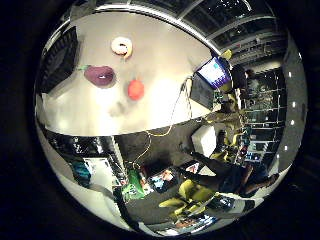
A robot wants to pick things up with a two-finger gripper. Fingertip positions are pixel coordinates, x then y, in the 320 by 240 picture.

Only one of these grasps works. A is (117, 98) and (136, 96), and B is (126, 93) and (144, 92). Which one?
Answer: B

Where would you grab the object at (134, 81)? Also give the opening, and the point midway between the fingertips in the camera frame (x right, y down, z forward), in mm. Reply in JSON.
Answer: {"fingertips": [[127, 85], [144, 94]], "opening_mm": 90, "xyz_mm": [-161, -49, 338]}

